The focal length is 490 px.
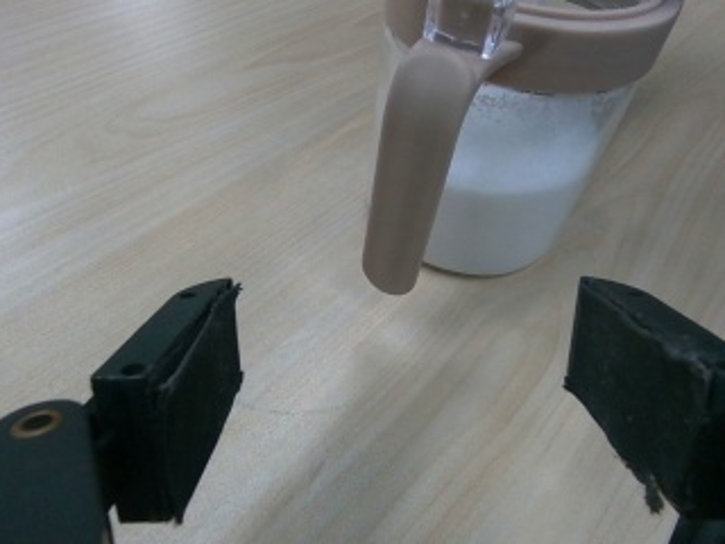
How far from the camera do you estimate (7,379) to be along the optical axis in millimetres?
145

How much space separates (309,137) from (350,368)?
0.123 metres

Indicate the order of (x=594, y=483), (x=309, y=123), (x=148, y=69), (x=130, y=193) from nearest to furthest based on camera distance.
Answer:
1. (x=594, y=483)
2. (x=130, y=193)
3. (x=309, y=123)
4. (x=148, y=69)

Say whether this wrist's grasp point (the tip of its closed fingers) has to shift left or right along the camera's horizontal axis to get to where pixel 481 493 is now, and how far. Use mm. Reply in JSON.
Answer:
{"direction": "right", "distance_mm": 22}

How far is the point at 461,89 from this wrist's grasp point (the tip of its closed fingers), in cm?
4.8

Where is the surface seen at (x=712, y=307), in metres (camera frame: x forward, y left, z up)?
(0.183, -0.132, -0.013)

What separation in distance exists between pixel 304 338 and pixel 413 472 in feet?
0.177

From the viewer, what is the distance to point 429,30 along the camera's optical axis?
0.108 m

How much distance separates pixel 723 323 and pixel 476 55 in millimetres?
146

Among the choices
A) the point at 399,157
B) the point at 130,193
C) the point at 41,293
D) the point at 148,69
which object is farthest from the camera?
the point at 148,69

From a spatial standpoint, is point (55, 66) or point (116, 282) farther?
point (55, 66)

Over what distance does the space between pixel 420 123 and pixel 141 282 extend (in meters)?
0.116

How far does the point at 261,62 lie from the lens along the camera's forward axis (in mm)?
274

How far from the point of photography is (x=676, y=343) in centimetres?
7.1

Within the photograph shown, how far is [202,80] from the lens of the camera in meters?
0.257

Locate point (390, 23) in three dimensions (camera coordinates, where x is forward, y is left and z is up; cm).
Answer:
(13.8, -0.8, 7.0)

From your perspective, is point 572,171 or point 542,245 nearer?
point 572,171

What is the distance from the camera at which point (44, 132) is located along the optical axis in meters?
0.220

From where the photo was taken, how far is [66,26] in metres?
0.285

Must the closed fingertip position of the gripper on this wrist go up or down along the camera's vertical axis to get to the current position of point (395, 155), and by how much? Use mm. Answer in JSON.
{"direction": "up", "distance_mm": 35}

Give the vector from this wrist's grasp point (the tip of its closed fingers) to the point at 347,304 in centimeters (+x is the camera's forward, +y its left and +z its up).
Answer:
(5.9, 1.6, -0.4)

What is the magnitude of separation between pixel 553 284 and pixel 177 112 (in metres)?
0.189

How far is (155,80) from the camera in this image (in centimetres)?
25.5

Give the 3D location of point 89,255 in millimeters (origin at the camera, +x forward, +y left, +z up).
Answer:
(178, 99, 6)

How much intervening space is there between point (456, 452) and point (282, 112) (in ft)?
0.591

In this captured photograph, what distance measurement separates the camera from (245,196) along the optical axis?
204 mm

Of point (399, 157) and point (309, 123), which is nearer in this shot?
point (399, 157)
